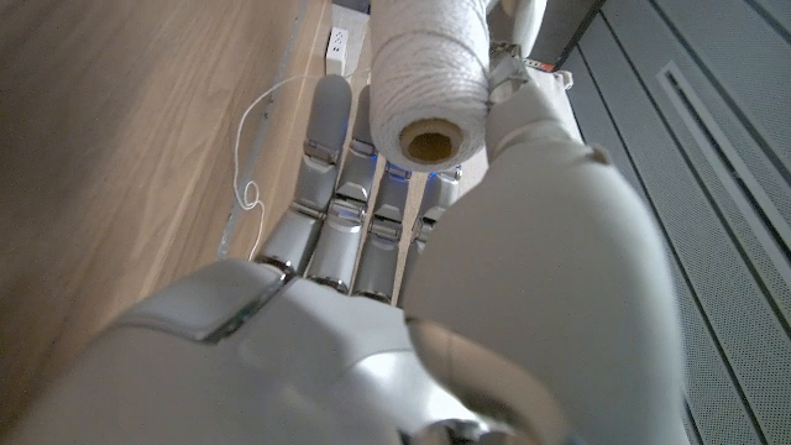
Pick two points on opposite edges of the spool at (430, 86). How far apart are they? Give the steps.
Actual size ≈ 4.3 cm
Endpoints: (370, 86), (488, 86)
Size in pixels = 488 − 370 = 118 px
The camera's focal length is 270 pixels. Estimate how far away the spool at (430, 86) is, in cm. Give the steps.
Depth = focal length × actual size ÷ size in pixels = 270 × 4.3 ÷ 118 = 9.8 cm
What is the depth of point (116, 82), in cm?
13.8
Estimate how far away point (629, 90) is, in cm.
130.7
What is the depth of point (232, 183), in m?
0.284
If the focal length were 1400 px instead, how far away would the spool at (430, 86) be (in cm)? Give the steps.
Depth = focal length × actual size ÷ size in pixels = 1400 × 4.3 ÷ 118 = 51.0 cm
